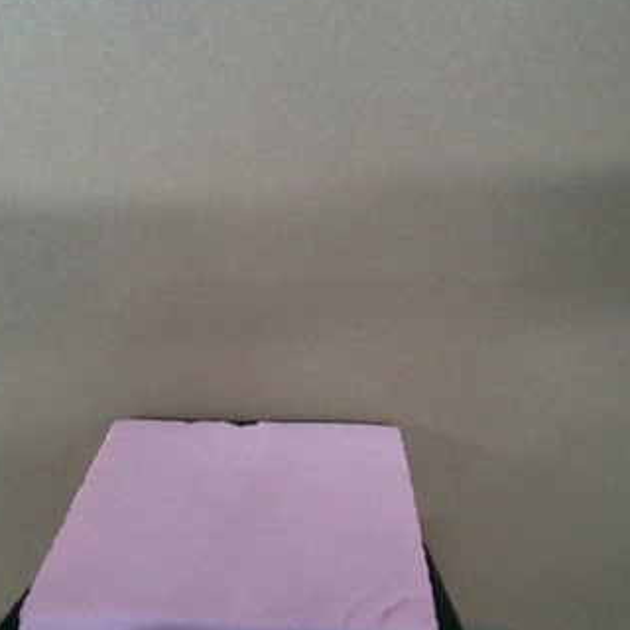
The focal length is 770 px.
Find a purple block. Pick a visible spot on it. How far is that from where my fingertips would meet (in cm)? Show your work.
Where the fingertips would meet: pixel (245, 600), depth ≈ 16.4 cm
Purple block: pixel (229, 617), depth ≈ 11.2 cm
Forward = object depth − fingertip depth = 11.2 − 16.4 = -5.2 cm
Right of the fingertips ≈ 0.1 cm
Down from the fingertips ≈ -1.7 cm
Distance = √(forward² + right² + down²) = √((-5.2)² + 0.1² + (-1.7)²) = 5.5 cm
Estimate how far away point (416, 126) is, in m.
0.148
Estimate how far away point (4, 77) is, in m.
0.145
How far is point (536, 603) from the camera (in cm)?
18.1
